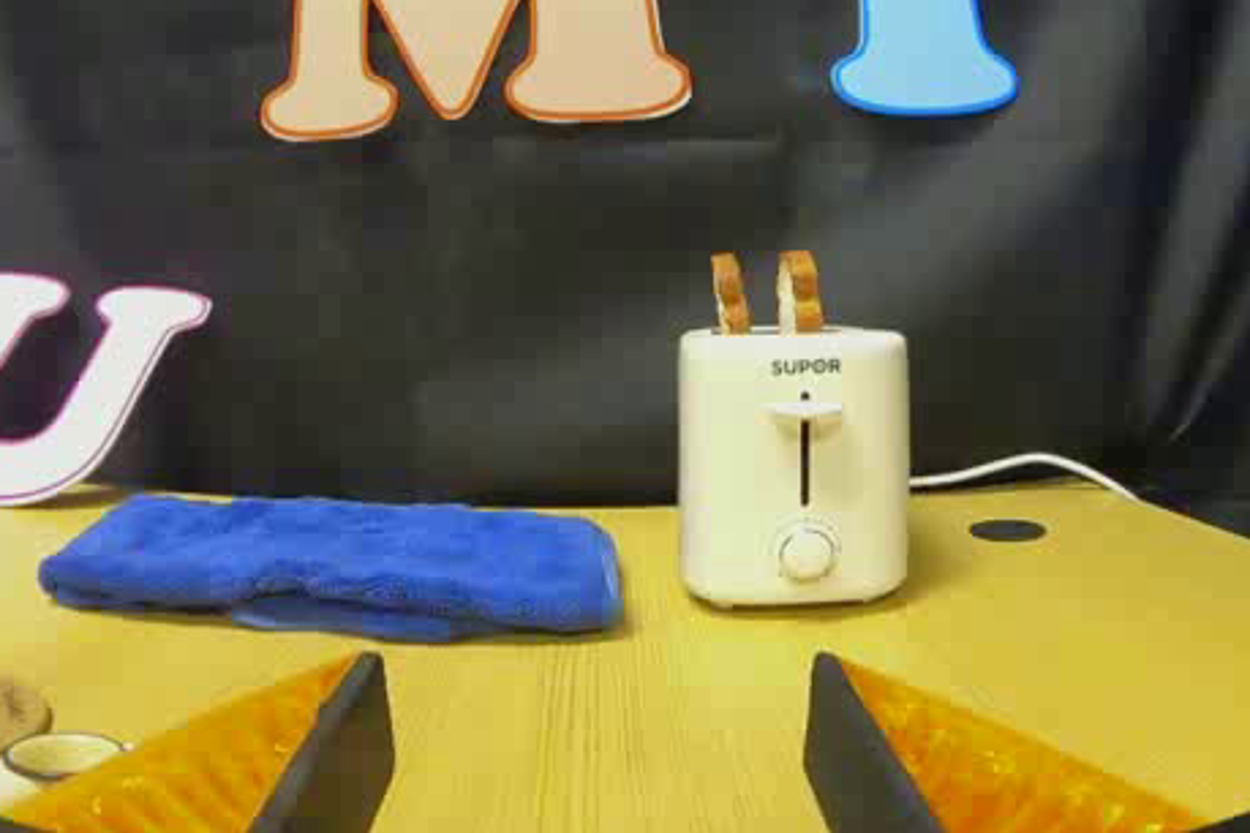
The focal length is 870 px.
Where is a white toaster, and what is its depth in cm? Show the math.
Position in the image: (788, 398)
Edges: (679, 466), (908, 466)
Apparent size = 908 - 679 = 229 px
True size: about 12.4 cm
Depth = focal length * true size / apparent size = 870 * 12.4 / 229 = 47.1 cm
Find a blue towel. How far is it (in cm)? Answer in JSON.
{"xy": [279, 562], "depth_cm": 42.5}
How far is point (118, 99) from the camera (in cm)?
74.9
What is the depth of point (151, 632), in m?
0.383
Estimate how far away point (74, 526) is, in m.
0.572
